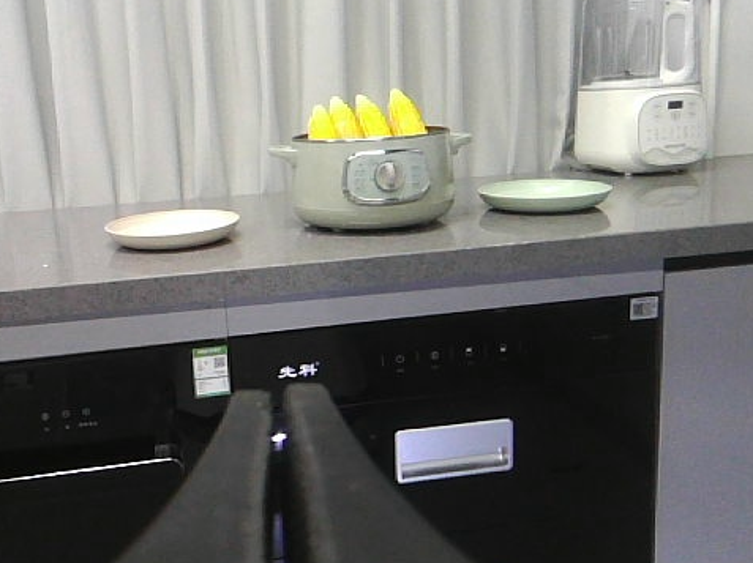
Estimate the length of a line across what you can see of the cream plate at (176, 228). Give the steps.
Real size ≈ 18.4 cm
Endpoints: (110, 233), (236, 224)
Size in the image = √((236 - 110)² + (233 - 224)²) = 126 px
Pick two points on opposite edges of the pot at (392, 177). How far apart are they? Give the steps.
Real size ≈ 23.4 cm
Endpoints: (293, 184), (452, 174)
Size in the image = √((452 - 293)² + (184 - 174)²) = 159 px
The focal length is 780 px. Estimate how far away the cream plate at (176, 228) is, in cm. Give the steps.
Distance = focal length × real size / size in the image = 780 × 18.4 / 126 = 113.9 cm
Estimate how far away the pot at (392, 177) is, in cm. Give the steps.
Distance = focal length × real size / size in the image = 780 × 23.4 / 159 = 114.8 cm
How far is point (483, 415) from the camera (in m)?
1.032
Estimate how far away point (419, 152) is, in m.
1.103
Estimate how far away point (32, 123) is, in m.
1.485
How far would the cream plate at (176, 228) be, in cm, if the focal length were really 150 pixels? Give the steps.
Distance = focal length × real size / size in the image = 150 × 18.4 / 126 = 21.9 cm
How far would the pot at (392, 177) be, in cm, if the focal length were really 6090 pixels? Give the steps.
Distance = focal length × real size / size in the image = 6090 × 23.4 / 159 = 896.3 cm
